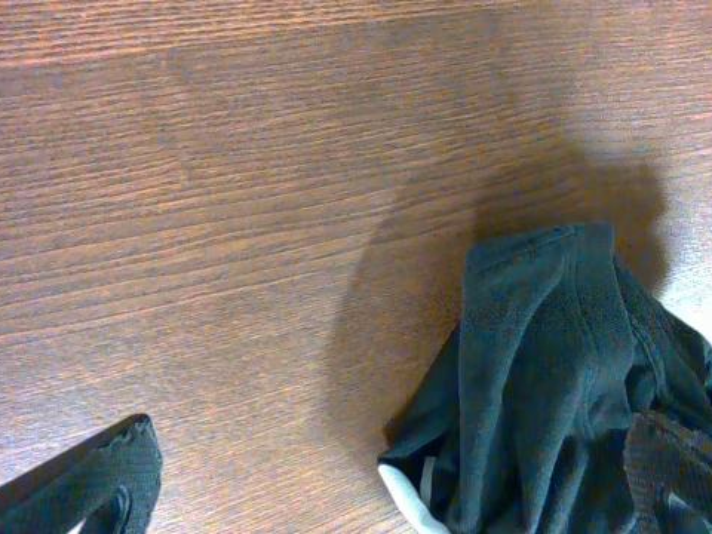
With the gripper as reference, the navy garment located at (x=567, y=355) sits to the right.
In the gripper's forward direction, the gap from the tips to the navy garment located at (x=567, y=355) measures 0.105 m.
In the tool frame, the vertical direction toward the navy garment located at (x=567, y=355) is down.
